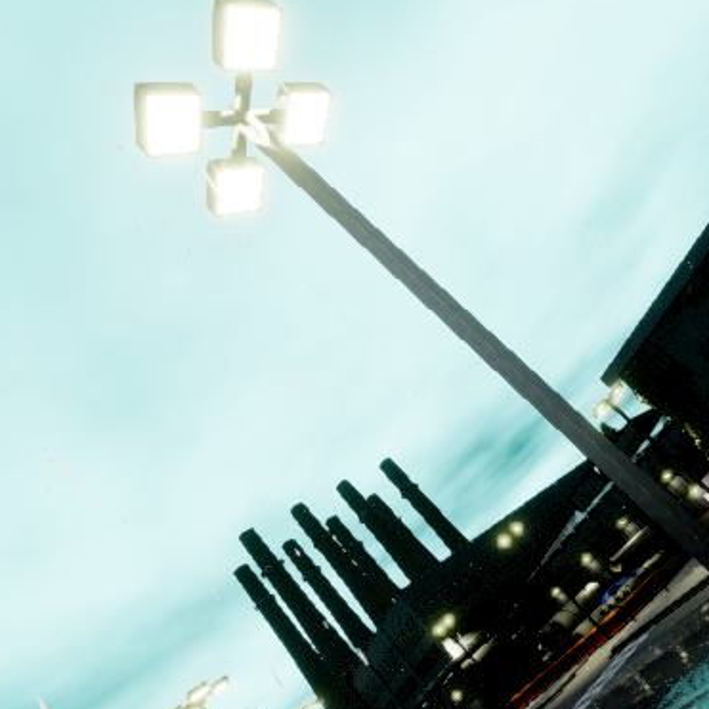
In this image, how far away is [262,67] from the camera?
25.5 ft

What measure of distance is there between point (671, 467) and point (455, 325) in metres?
41.3

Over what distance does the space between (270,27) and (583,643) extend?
142 ft

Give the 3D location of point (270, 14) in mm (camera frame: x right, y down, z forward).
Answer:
(-816, -3580, 7456)

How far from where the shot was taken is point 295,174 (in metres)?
7.44

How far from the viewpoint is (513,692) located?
164 ft

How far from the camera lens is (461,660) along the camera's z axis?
50.1 m

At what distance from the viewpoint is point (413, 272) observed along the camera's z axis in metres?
6.38

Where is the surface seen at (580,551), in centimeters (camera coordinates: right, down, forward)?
(1965, 1713, 4902)

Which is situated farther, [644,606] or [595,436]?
[644,606]

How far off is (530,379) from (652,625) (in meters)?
29.6

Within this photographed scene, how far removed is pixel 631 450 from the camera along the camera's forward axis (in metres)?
46.0

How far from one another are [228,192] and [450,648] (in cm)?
5317

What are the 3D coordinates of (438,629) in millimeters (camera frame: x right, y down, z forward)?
(7632, 24890, 51483)

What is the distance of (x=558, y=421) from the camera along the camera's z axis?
209 inches

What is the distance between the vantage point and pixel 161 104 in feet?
24.1

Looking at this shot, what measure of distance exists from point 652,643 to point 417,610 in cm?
3320

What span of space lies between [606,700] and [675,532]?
21829 millimetres

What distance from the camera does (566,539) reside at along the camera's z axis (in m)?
49.5
